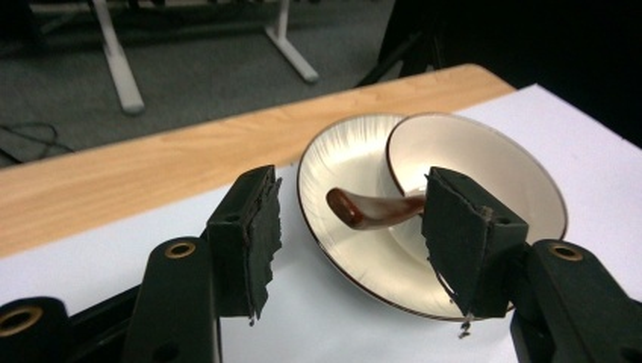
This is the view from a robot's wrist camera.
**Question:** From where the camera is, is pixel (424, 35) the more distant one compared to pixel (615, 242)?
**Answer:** yes

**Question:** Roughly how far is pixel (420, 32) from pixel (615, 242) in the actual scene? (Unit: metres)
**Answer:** 1.2 meters

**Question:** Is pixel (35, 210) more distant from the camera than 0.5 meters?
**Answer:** no

